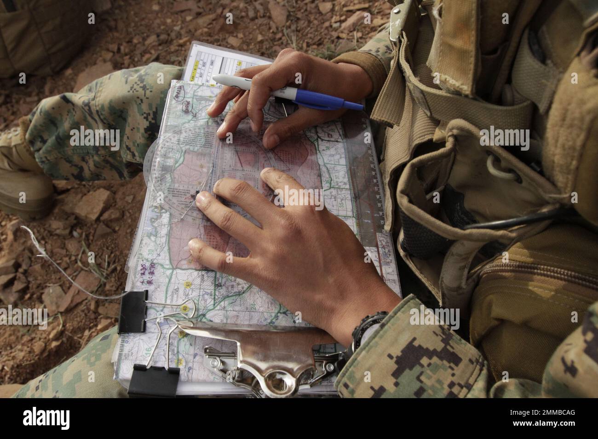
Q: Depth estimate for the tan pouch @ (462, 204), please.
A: ~48.8 cm
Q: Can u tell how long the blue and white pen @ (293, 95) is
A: ~15.8 cm
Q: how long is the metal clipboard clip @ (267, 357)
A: ~13.3 cm
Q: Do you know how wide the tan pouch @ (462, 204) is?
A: ~12.8 cm
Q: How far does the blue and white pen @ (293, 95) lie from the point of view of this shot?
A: ~56.5 cm
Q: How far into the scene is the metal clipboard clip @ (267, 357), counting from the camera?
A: ~45.5 cm
